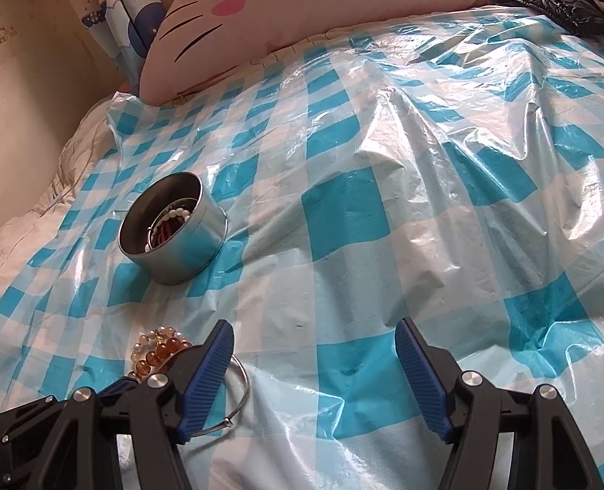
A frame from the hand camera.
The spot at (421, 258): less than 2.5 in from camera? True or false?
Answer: false
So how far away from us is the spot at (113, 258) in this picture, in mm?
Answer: 277 mm
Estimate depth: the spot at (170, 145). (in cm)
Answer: 52.7 cm
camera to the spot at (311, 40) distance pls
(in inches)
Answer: 24.2 in
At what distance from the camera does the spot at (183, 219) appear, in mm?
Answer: 251 mm
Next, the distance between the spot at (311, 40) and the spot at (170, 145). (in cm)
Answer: 46.2 cm
